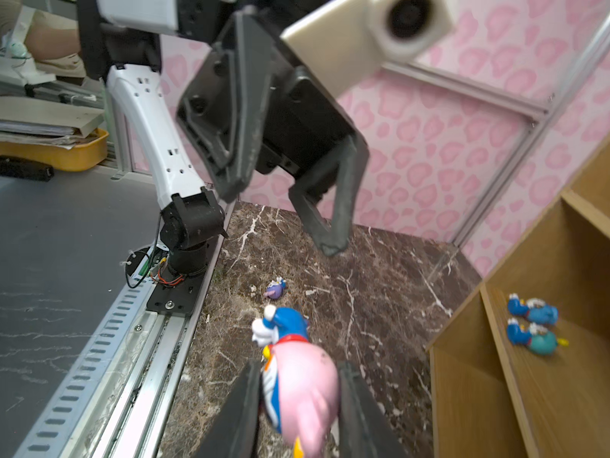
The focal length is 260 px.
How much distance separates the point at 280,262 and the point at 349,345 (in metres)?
0.213

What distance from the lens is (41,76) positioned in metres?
0.916

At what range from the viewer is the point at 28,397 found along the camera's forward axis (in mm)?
282

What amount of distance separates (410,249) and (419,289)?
0.499 ft

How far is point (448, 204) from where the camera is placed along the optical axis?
81.1cm

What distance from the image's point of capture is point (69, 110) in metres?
0.688

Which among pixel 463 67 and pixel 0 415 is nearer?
pixel 0 415

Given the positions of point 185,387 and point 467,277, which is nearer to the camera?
point 185,387

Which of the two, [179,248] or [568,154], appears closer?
[179,248]

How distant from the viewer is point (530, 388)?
0.262 metres

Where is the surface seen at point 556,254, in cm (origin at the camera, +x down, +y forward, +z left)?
(3.1, 33.6, -32.1)

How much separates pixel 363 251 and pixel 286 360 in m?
0.612

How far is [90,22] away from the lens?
31.8 centimetres

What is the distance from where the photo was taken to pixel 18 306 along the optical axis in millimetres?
350

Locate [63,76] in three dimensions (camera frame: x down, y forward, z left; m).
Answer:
(-0.583, 1.026, 0.996)

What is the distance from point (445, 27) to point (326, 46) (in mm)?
59

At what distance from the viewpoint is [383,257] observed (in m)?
0.680
